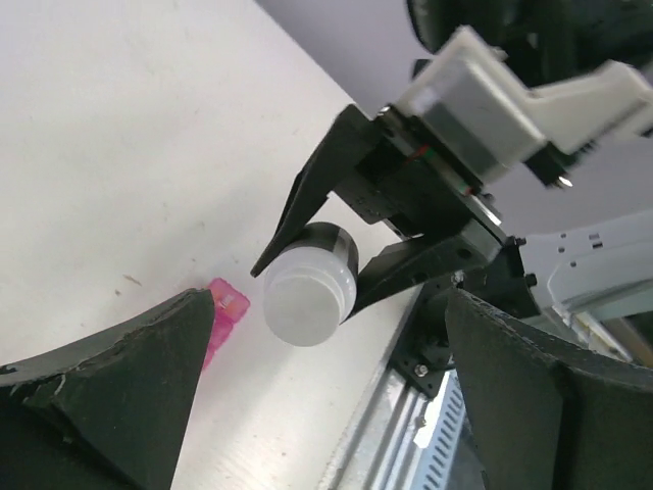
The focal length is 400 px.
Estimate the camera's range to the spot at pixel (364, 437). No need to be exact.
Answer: That's 0.38m.
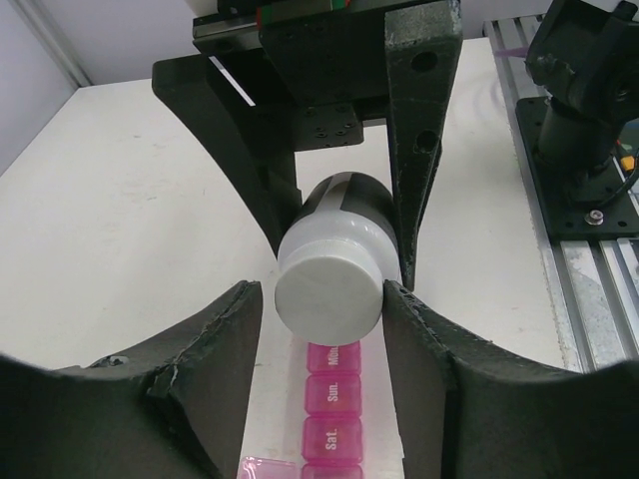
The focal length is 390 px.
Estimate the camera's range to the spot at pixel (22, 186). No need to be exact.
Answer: That's 0.55m.
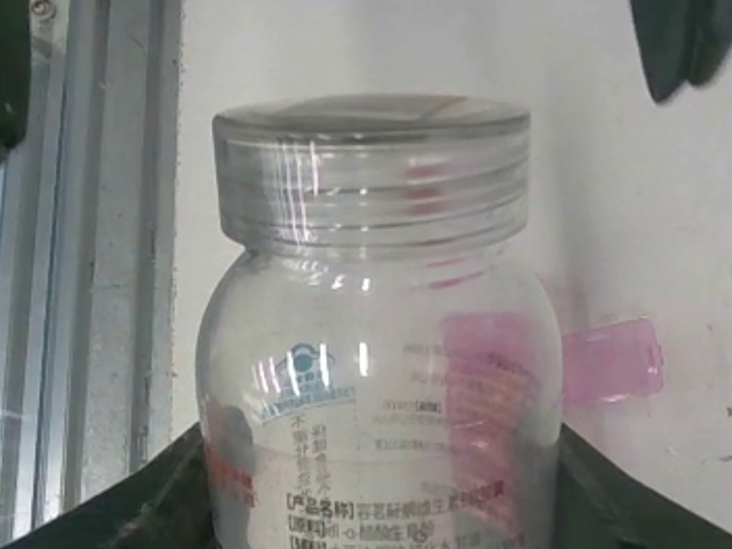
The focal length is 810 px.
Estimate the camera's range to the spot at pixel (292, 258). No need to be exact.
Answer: That's 0.09m.
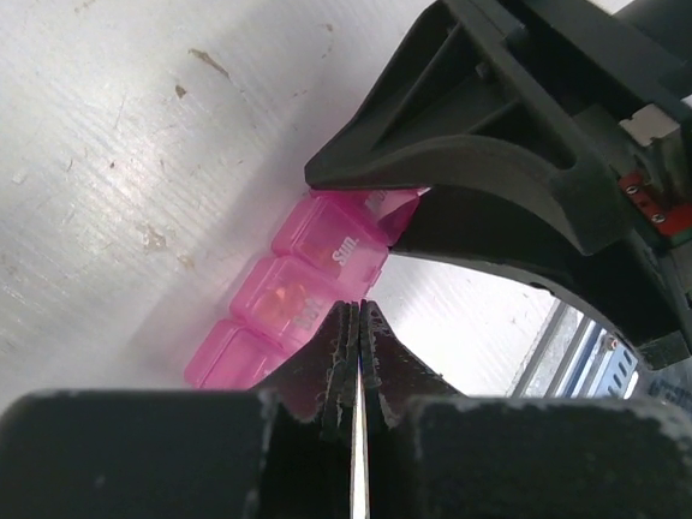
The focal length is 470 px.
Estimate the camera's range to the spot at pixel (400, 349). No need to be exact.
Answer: That's 0.10m.
